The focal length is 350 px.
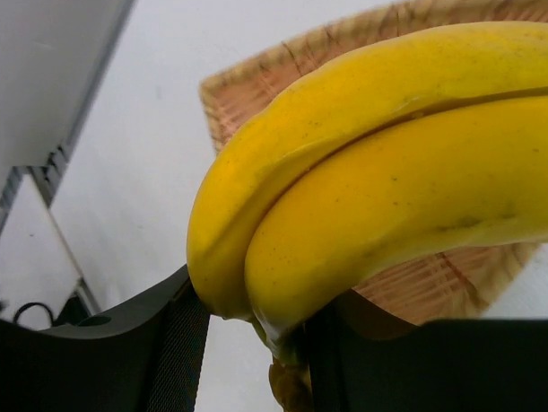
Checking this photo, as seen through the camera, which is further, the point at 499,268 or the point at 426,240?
the point at 499,268

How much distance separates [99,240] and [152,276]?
103 mm

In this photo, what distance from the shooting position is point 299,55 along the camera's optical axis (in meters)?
0.22

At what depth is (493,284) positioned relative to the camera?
0.17 meters

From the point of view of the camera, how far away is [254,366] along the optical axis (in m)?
0.29

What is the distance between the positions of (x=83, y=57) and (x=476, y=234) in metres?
0.51

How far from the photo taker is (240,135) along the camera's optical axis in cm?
8.5

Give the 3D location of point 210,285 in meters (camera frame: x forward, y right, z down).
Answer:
(0.094, -0.017, 0.021)

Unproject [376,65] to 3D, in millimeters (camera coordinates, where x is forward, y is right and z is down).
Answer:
(74, 21, -29)

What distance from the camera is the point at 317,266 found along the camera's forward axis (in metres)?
0.08

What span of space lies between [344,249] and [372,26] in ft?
0.55

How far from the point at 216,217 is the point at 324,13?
0.21 m

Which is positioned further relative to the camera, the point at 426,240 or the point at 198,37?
the point at 198,37

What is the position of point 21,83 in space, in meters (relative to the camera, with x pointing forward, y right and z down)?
(0.435, -0.314, -0.152)

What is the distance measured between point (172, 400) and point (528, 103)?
9.7cm

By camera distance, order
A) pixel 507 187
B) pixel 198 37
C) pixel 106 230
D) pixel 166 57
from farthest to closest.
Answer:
pixel 106 230
pixel 166 57
pixel 198 37
pixel 507 187

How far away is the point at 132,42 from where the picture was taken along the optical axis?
357mm

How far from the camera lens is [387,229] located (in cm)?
7.0

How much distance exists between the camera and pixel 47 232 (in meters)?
0.47

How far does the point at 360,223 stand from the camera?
72 mm

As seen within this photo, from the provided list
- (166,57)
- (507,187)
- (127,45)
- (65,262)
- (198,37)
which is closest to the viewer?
(507,187)

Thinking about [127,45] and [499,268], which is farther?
[127,45]

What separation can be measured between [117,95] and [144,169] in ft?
0.30
